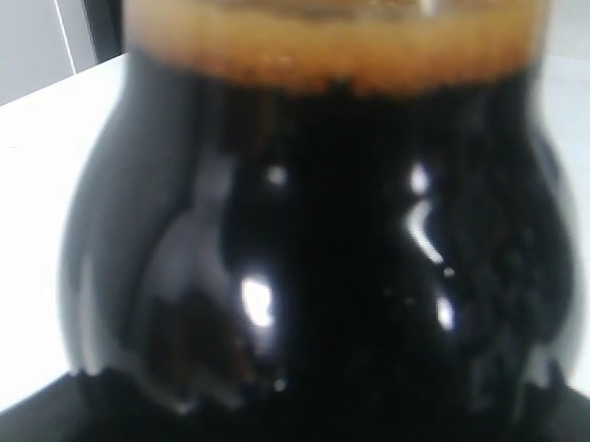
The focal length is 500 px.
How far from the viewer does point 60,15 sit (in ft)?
1.52

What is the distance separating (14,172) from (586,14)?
0.58m

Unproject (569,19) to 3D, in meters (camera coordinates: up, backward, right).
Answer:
(0.229, -0.565, 0.312)

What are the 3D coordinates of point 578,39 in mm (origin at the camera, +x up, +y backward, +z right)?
(204, -557, 318)

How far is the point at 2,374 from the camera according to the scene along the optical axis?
0.768 ft

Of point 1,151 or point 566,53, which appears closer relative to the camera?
point 1,151

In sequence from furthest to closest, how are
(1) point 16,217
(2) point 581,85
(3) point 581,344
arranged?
1. (2) point 581,85
2. (1) point 16,217
3. (3) point 581,344

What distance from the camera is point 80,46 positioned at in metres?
0.49

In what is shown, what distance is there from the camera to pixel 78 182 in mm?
346

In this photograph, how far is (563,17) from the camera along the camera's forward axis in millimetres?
567

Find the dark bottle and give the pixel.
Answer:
[325, 242]

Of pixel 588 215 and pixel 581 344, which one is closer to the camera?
pixel 581 344

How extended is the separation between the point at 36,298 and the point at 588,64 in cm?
56.3

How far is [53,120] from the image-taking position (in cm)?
40.9

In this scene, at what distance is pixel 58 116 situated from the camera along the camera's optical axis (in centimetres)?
41.5

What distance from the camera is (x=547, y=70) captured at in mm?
526

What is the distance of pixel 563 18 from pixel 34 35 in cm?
56.0

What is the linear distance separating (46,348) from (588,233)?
1.027 ft
